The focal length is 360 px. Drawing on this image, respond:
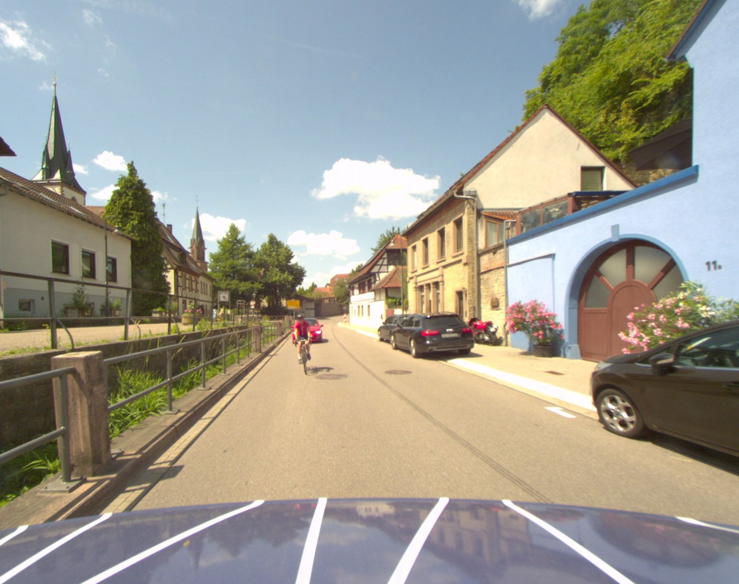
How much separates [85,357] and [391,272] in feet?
104

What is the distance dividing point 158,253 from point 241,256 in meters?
26.8

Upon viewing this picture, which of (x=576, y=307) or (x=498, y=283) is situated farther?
(x=498, y=283)

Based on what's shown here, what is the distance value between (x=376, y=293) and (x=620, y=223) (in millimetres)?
26085

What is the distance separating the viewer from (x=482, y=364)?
10.8 metres

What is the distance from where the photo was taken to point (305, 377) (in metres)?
9.00

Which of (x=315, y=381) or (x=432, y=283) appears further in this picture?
(x=432, y=283)

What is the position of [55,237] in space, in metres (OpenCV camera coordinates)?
(-17.43, -3.06, 18.06)

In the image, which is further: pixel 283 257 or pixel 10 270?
pixel 283 257

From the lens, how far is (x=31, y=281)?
16129 mm

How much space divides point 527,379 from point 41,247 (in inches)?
900

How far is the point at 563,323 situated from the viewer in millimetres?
11308

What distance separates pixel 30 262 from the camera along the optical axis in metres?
16.1

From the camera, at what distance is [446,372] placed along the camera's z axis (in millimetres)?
9751

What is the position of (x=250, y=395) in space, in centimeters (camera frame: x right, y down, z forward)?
(-257, 222, 726)

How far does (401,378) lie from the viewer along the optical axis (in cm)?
906

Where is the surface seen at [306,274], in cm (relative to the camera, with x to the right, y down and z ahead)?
(-1130, -288, 6146)

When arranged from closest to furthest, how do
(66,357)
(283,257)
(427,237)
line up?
(66,357) → (427,237) → (283,257)

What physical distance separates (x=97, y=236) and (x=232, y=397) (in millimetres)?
22300

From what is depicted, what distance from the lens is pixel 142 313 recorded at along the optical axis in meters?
26.1

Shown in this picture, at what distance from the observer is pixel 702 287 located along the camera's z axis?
7480 mm

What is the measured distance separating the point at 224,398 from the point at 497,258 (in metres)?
12.0

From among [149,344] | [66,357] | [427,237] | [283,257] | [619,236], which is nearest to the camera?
[66,357]
